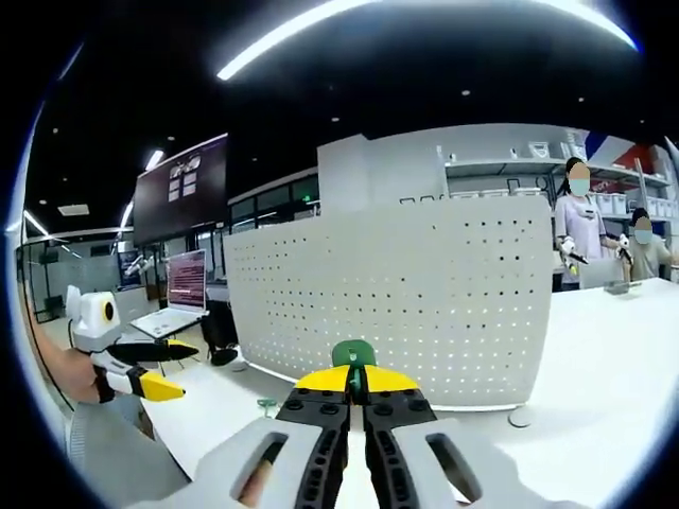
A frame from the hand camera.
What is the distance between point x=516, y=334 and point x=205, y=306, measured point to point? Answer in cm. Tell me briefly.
Point x=516, y=334 and point x=205, y=306 sit about 91.5 cm from each other.
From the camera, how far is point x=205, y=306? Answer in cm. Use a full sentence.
The distance between the camera and point x=205, y=306 comes out to 69.8 cm.
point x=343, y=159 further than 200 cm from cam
yep
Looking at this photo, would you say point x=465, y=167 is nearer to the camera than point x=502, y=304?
nope
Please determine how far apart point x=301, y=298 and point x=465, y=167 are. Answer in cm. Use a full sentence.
The direct distance between point x=301, y=298 and point x=465, y=167 works out to 222.1 cm.
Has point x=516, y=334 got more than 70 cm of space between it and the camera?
nope
